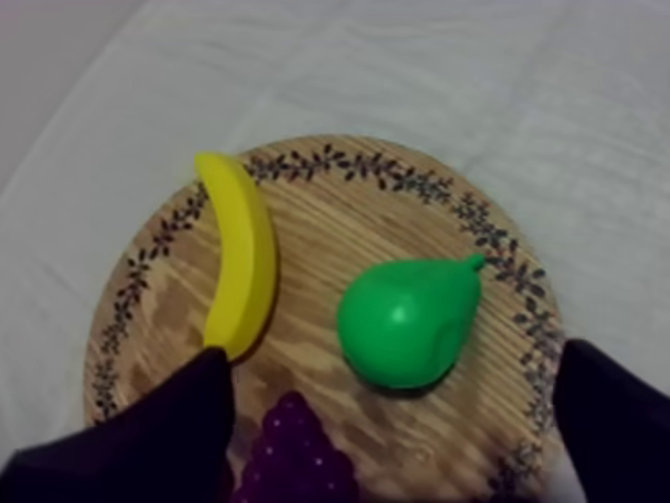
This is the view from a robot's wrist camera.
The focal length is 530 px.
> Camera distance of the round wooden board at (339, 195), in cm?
The depth is 35.9 centimeters.
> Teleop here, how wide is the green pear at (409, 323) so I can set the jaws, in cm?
About 7.5 centimeters, judging by the image.
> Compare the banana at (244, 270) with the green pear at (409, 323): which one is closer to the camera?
The green pear is closer.
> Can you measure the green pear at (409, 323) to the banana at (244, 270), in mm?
It comes to 112 millimeters.
